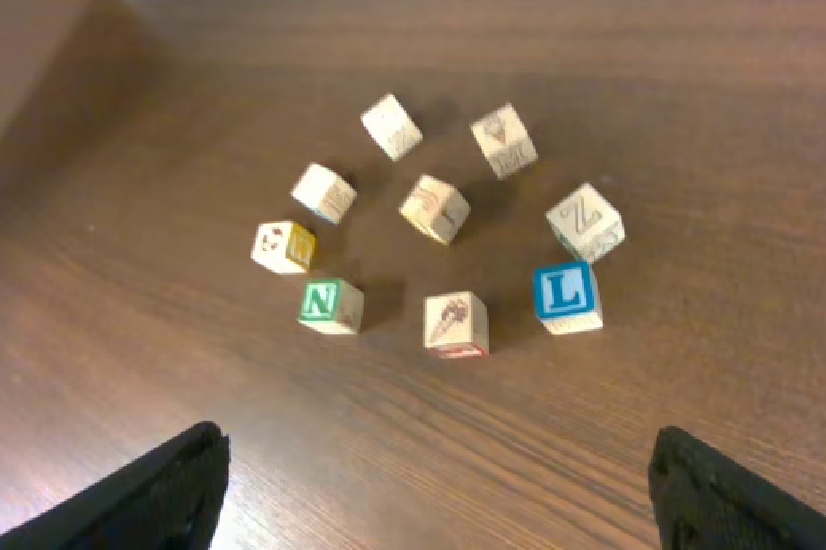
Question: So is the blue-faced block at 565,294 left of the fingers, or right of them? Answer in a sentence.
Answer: The answer is right.

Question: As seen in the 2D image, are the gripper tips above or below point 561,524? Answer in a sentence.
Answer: The gripper tips appear above point 561,524 in the 2D image.

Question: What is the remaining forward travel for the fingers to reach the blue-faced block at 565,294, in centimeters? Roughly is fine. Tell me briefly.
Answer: 17 centimetres ahead.

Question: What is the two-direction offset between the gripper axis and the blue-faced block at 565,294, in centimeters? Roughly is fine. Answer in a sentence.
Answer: You'd move 7 centimetres right and 6 centimetres down.

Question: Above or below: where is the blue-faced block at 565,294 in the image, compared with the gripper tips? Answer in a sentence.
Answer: In the image, the blue-faced block at 565,294 is above the gripper tips.

